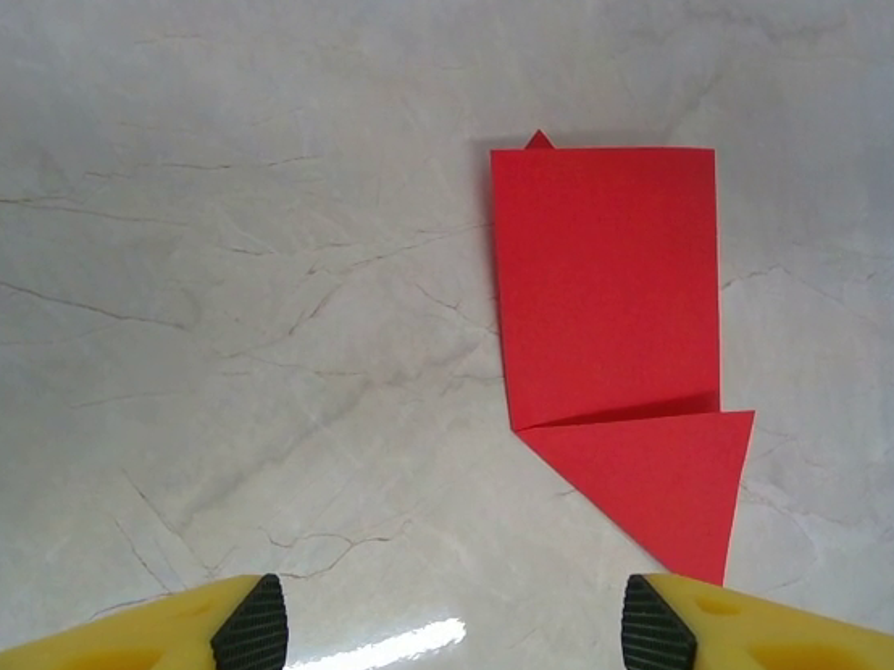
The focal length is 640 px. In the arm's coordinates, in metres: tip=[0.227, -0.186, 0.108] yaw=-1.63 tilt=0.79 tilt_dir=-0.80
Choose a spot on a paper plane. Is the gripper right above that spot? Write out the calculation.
Paper plane: pixel (618, 317)
Where the gripper would land: (254, 527)
Error right in the image ≈ 0.135 m
Error up in the image ≈ 0.068 m
Image right, in the arm's axes = (cos(yaw), sin(yaw)) = (cos(-1.63), sin(-1.63)) = (-0.059, -0.998)
Image up, in the arm's axes = (-sin(yaw), cos(yaw)) = (0.998, -0.059)
Move = error right * image right + error up * image up = 0.135 * (-0.059, -0.998) + 0.068 * (0.998, -0.059) = (0.060, -0.139) m
Goal = tip + move = (0.227, -0.186) + (0.060, -0.139) = (0.287, -0.325) m
Distance to move = sqrt(0.060^2 + (-0.139)^2) = 0.151 m
Lined up (within 0.02 m)? 0.151 >= 0.02, so no
